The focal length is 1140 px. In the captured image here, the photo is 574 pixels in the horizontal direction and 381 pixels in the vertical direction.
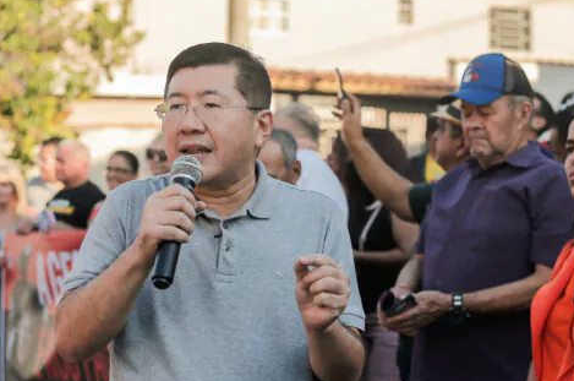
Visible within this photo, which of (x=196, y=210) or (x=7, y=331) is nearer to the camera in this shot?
(x=196, y=210)

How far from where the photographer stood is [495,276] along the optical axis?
4515 mm

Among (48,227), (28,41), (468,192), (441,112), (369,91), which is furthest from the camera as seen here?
(369,91)

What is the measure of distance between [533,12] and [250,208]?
100ft

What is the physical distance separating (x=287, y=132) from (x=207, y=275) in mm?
2908

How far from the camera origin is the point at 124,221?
8.50 feet

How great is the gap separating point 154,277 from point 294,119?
4.08 m

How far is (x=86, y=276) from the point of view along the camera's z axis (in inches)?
99.6

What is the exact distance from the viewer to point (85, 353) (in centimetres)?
251

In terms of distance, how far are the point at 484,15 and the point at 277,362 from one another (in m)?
30.0

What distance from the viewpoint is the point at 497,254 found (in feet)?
14.8

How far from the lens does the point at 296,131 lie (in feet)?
20.4

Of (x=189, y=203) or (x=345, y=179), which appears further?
(x=345, y=179)

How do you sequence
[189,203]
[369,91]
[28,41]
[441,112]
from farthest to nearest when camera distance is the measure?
[369,91], [28,41], [441,112], [189,203]

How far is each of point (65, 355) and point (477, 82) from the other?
2.64 m

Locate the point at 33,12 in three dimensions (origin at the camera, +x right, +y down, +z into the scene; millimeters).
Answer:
(-3534, -2472, 16017)

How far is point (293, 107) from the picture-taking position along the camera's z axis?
20.7 feet

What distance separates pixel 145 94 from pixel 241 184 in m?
21.9

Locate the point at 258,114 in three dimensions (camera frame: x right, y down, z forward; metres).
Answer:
(-0.07, -0.18, 2.71)

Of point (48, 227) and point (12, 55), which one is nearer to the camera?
point (48, 227)

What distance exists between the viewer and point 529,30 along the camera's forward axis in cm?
3210

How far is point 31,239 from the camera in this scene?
893 cm

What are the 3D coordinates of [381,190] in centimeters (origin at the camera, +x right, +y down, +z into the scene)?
(46, 0, 559)
